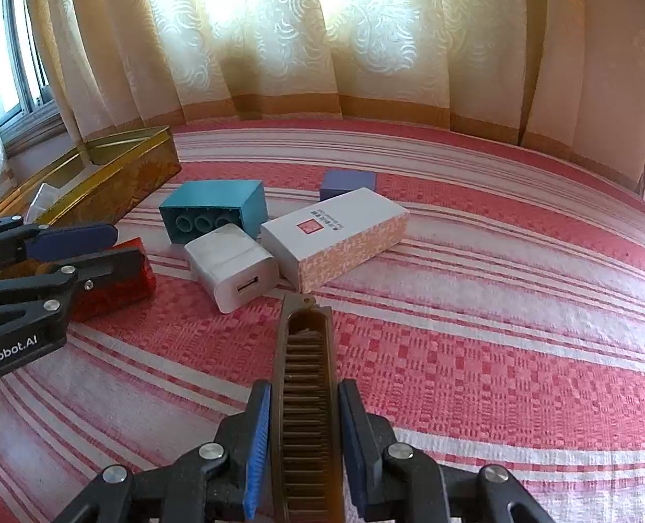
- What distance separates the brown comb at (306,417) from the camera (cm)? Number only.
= 10.0
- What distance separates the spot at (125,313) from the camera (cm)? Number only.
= 16.2
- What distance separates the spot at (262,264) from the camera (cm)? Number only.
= 15.9
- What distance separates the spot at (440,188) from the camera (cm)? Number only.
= 26.0
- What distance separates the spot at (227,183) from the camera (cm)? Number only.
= 20.8
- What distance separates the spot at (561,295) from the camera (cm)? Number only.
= 16.4
